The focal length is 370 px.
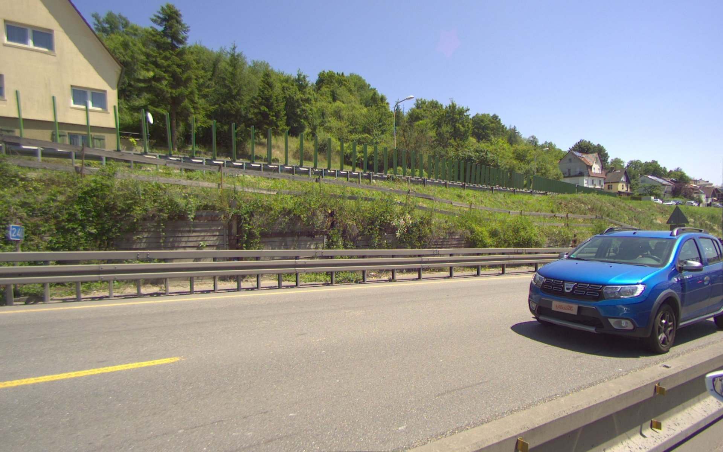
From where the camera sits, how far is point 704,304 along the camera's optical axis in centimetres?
565

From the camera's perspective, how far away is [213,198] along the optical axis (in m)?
10.1

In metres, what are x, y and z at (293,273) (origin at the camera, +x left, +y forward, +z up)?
(2.10, 10.99, -1.28)

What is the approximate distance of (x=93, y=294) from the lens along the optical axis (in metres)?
7.61

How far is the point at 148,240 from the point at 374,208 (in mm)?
6636

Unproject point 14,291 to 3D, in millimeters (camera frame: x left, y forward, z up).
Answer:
(6541, 6934, -1133)

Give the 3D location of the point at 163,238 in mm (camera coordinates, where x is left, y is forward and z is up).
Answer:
(5002, 9240, -243)

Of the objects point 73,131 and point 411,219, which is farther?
point 73,131

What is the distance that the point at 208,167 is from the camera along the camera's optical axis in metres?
10.1

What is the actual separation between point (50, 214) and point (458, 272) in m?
11.2

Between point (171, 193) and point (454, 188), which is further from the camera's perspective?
point (454, 188)

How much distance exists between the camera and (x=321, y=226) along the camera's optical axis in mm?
11475

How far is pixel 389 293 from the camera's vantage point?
8.52m

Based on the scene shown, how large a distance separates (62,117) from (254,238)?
17.9 metres

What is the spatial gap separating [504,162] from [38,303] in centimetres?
5209

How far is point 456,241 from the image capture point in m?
14.8

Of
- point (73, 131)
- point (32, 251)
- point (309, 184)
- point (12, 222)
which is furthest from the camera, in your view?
point (73, 131)

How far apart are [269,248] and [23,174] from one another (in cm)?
534

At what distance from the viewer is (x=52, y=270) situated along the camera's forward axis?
6.93 metres

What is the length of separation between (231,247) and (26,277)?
3.60 metres

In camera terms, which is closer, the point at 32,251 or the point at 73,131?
the point at 32,251

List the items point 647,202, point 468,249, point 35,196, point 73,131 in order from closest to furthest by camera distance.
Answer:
point 35,196 → point 468,249 → point 73,131 → point 647,202

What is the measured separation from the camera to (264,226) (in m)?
10.4
